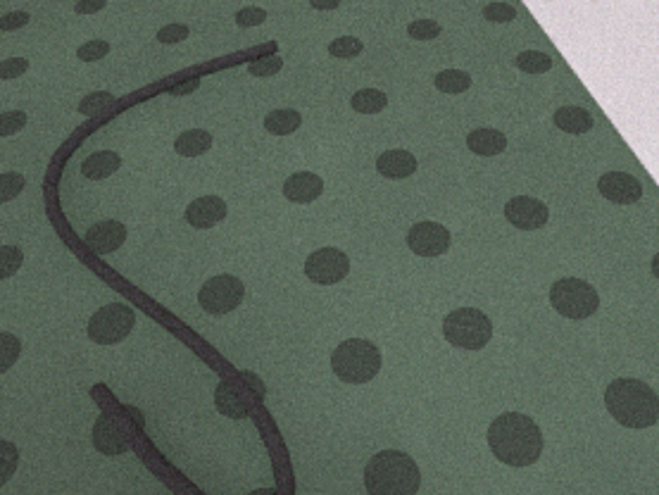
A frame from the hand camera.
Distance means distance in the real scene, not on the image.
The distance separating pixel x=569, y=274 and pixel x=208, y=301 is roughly 15 centimeters.
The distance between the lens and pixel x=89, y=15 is 37 centimeters.
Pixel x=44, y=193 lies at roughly 28 centimeters from the camera.
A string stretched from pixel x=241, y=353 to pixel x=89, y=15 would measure 25 centimeters.
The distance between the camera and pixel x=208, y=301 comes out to 25 centimeters.
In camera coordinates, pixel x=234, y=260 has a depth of 26 centimeters.
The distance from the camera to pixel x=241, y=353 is 23 centimeters.
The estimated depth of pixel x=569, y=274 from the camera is 24 centimeters.
